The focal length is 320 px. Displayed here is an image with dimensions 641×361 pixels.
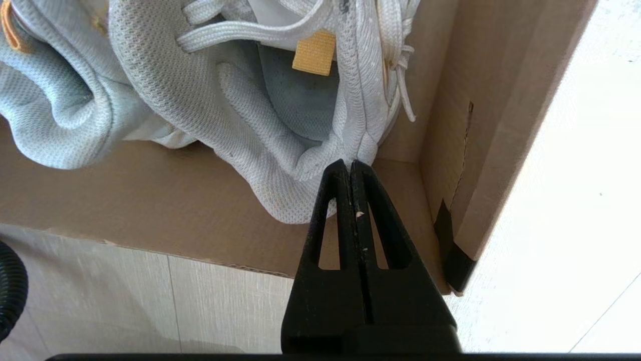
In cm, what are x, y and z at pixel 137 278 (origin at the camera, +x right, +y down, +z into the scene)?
(-20.6, 10.8, 35.9)

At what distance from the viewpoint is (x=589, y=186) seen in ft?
0.695

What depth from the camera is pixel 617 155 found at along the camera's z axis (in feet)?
0.654

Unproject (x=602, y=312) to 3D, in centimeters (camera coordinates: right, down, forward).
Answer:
(24.1, 11.2, 27.3)

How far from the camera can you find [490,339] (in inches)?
12.58

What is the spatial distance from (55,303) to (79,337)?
0.076m

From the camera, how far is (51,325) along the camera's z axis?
0.436 meters

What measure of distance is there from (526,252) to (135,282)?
1.283 feet

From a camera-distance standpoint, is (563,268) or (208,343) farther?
(208,343)

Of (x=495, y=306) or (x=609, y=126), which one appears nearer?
(x=609, y=126)

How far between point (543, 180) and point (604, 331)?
18.6 centimetres

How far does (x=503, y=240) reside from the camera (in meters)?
0.245

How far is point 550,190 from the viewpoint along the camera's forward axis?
0.217 metres

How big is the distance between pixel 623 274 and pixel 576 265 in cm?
3.5

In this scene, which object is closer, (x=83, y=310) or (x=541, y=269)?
(x=541, y=269)

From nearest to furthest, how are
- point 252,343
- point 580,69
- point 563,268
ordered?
1. point 580,69
2. point 563,268
3. point 252,343

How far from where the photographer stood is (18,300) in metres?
0.300

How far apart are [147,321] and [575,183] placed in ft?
1.536

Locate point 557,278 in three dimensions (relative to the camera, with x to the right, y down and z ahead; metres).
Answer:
(0.191, 0.078, 0.259)

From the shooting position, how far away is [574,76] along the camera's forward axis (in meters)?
0.181

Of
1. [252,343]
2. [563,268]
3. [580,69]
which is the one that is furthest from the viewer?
[252,343]

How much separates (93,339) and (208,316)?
0.654ft

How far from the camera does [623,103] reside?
0.183m
